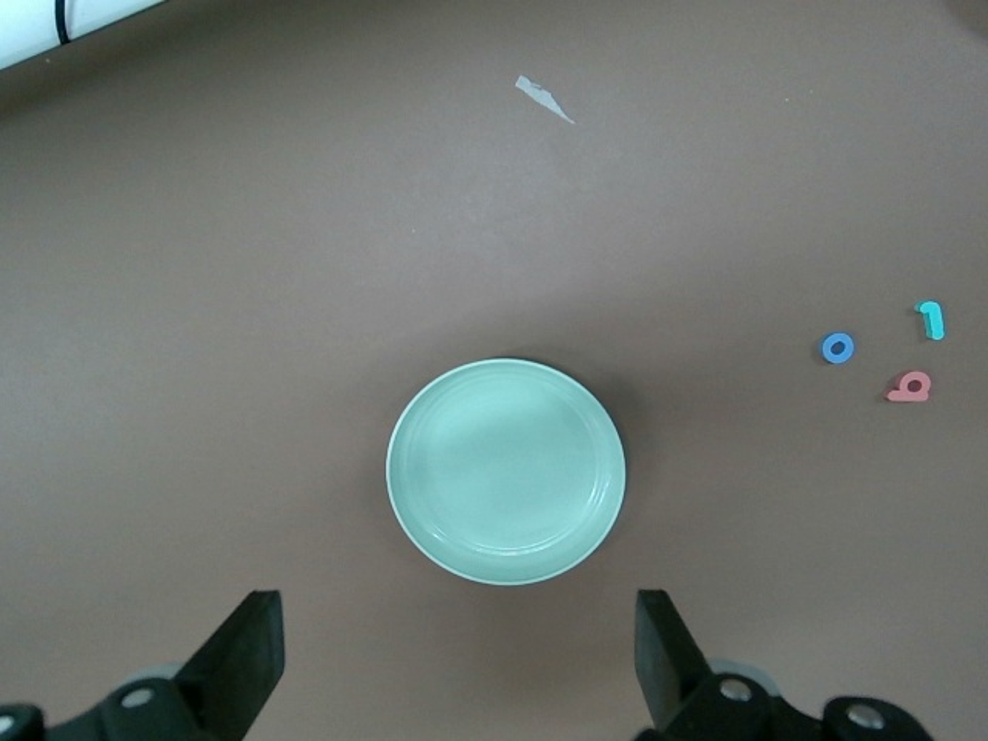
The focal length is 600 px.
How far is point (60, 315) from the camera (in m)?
0.507
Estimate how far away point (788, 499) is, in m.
0.511
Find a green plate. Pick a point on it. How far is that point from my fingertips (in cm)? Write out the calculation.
Where the fingertips would meet: at (461, 603), depth ≈ 16.4 cm
Green plate: at (505, 456), depth ≈ 50.7 cm
Forward = object depth - fingertip depth = 50.7 - 16.4 = 34.3 cm
Right of the fingertips ≈ 1.6 cm
Down from the fingertips ≈ 0.5 cm
Total distance = sqrt(forward^2 + right^2 + down^2) = sqrt(34.3^2 + 1.6^2 + 0.5^2) = 34.3 cm
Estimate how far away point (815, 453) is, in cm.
50.2
